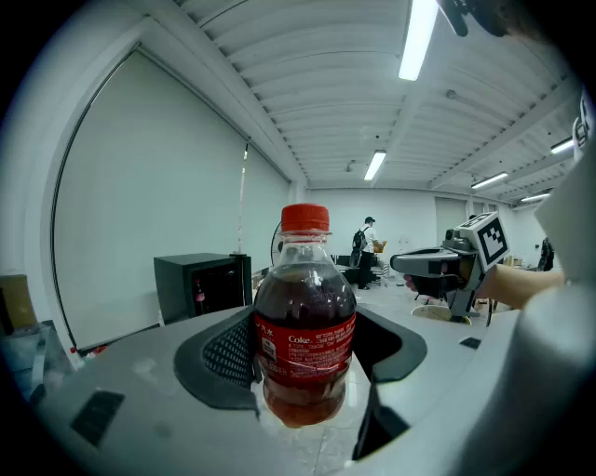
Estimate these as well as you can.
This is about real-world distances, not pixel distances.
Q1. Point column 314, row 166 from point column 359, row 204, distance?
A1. 169.3cm

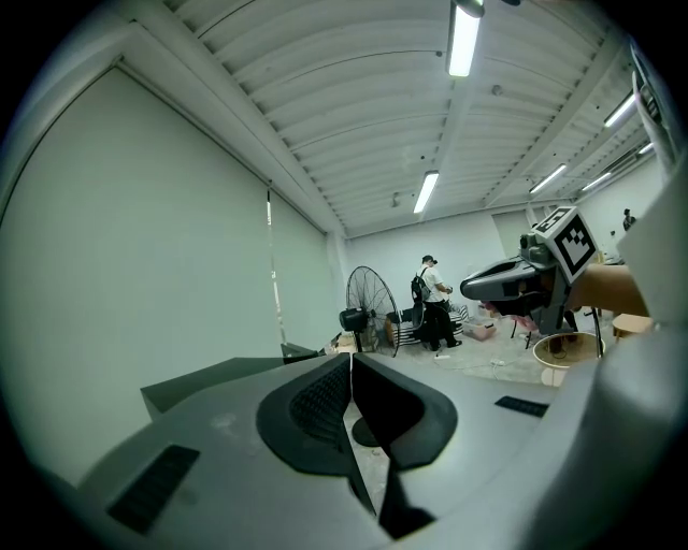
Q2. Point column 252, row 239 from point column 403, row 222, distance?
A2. 339.5cm

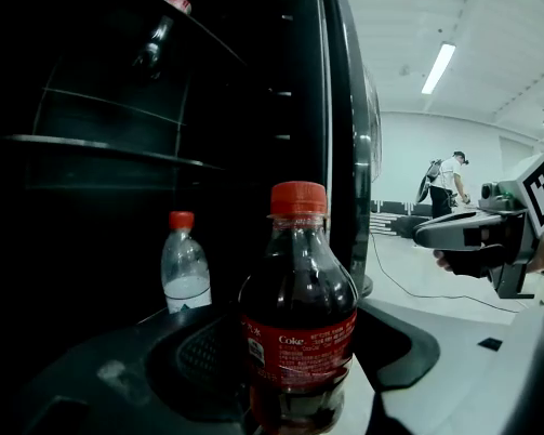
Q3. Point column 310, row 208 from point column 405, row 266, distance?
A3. 156.9cm

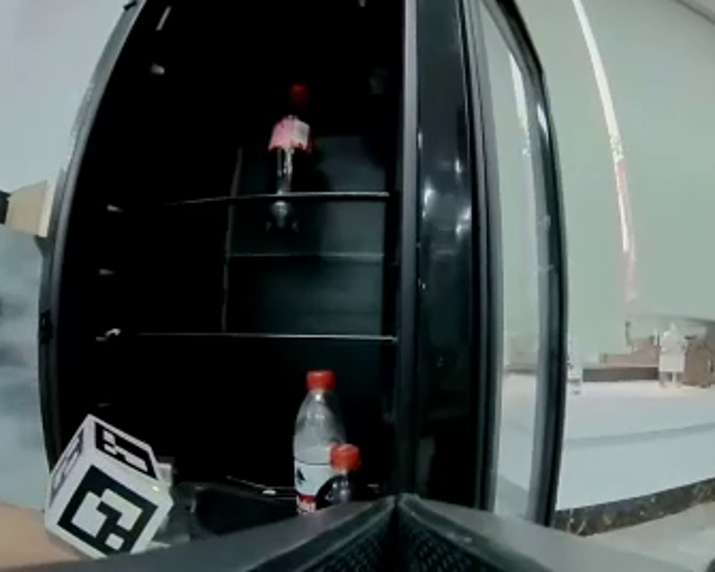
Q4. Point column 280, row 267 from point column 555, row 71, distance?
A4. 120.4cm

